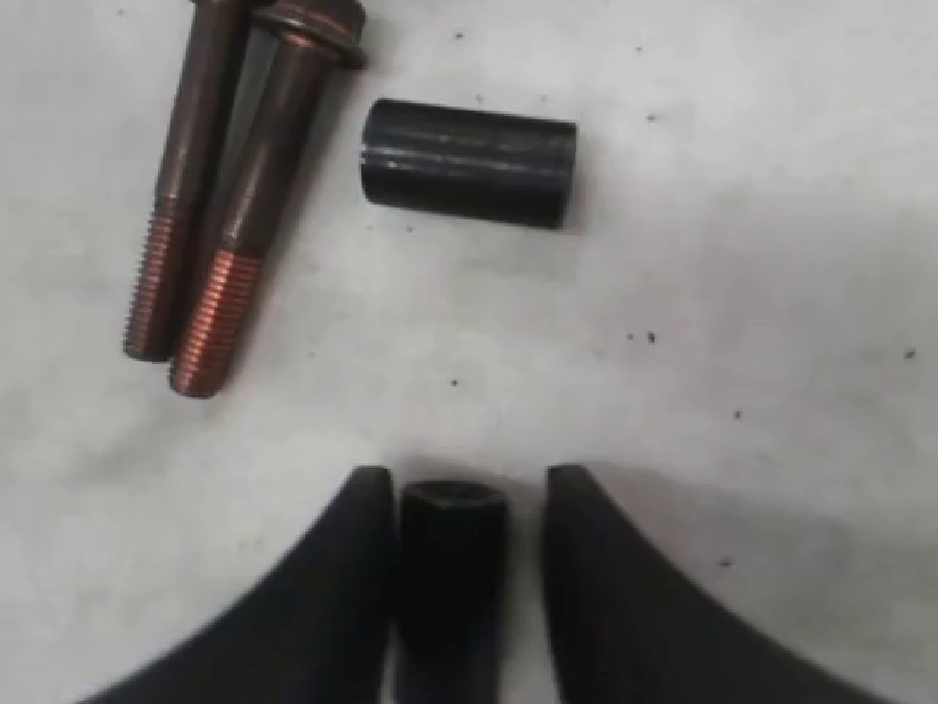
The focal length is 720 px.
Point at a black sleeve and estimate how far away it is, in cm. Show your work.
Location: (450, 574)
Edge pixels: (397, 590), (504, 595)
Size in the image = sqrt((504 - 397)**2 + (595 - 590)**2) = 107 px
Physical size ~ 1.7 cm
Depth = focal length * physical size / size in the image = 720 * 1.7 / 107 = 11.4 cm
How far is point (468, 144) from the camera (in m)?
0.116
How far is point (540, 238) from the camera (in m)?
0.130
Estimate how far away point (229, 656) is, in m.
0.067
